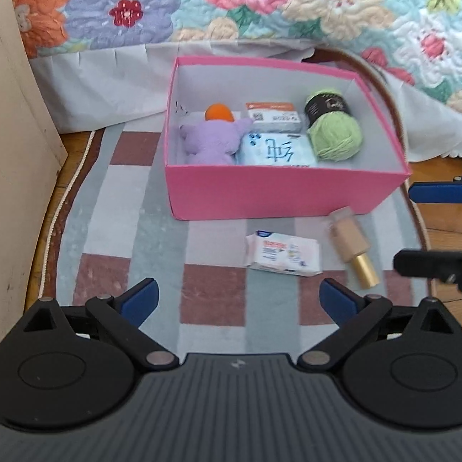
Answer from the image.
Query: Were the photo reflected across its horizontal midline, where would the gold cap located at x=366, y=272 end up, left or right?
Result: Right
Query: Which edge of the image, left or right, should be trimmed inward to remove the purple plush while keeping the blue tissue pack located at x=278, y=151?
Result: Left
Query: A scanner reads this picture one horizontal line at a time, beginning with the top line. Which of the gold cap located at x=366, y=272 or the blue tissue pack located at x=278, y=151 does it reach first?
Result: The blue tissue pack
